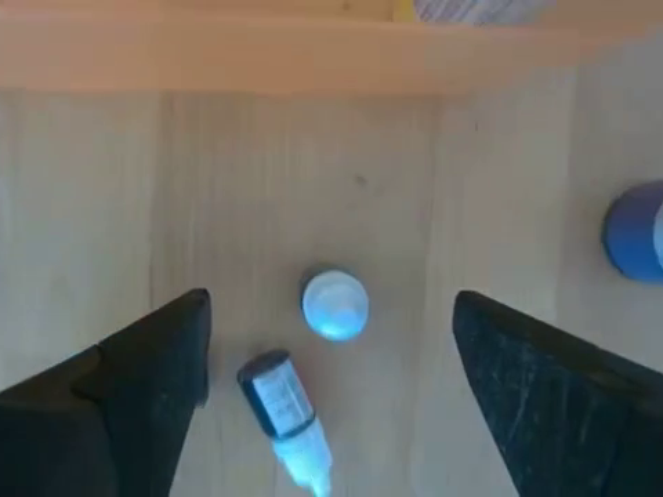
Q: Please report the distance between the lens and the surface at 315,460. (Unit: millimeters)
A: approx. 141 mm
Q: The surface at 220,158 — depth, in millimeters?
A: approx. 147 mm
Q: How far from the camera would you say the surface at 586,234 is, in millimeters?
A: approx. 164 mm
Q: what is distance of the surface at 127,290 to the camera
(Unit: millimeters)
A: approx. 145 mm
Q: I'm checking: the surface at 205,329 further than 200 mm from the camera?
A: no
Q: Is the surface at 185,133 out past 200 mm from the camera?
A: no
